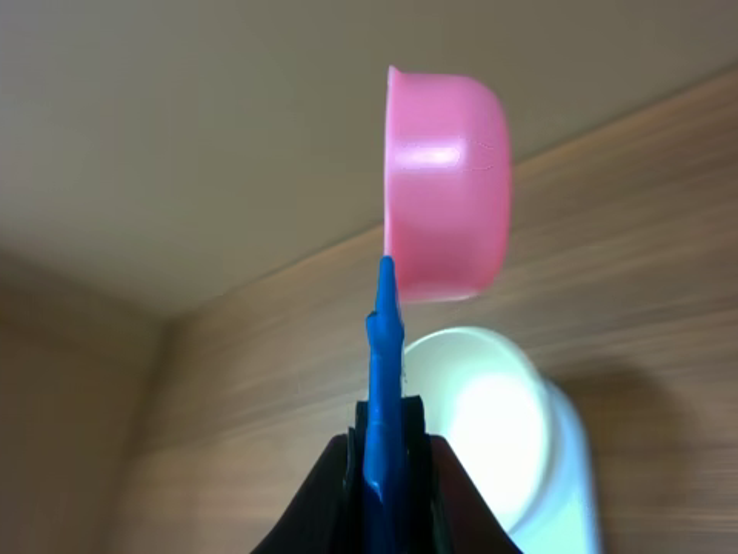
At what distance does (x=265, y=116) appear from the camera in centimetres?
56.0

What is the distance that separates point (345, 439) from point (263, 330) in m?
0.727

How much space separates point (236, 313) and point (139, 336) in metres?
0.262

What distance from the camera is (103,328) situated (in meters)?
0.963

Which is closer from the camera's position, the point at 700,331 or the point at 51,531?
the point at 700,331

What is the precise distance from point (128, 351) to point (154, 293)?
134 mm

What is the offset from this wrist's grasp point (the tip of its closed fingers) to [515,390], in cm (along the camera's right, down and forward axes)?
(11.8, 5.9, 31.2)

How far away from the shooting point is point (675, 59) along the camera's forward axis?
0.447 meters

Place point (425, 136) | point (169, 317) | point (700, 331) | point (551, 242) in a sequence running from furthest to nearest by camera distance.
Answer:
point (169, 317) > point (551, 242) > point (700, 331) > point (425, 136)

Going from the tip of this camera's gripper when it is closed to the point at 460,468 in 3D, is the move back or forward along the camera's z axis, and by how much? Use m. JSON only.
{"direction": "back", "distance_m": 0.018}

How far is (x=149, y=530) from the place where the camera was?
77.3 cm

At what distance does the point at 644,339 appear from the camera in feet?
1.300

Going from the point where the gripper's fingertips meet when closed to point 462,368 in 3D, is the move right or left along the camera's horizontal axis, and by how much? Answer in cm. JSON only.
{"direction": "right", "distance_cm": 7.7}

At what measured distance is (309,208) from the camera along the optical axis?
0.697 meters

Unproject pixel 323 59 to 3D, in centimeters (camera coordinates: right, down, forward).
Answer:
(-4.4, -21.3, 48.9)

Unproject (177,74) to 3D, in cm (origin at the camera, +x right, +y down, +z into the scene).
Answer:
(-19.7, -20.9, 52.1)

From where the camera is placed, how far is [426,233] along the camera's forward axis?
130mm

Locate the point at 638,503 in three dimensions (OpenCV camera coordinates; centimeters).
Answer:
(19.6, 16.5, 35.1)

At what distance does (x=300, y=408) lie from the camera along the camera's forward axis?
0.654m

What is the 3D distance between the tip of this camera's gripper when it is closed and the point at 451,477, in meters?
0.024

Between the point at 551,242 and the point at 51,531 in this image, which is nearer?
the point at 551,242

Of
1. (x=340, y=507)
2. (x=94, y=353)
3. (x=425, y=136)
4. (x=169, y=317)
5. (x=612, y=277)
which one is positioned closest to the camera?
(x=340, y=507)

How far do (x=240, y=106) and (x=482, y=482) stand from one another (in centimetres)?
44.8

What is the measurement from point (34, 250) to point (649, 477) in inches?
37.26

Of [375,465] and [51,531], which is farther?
[51,531]

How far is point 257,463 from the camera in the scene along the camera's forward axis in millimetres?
666

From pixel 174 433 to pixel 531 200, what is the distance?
0.686 meters
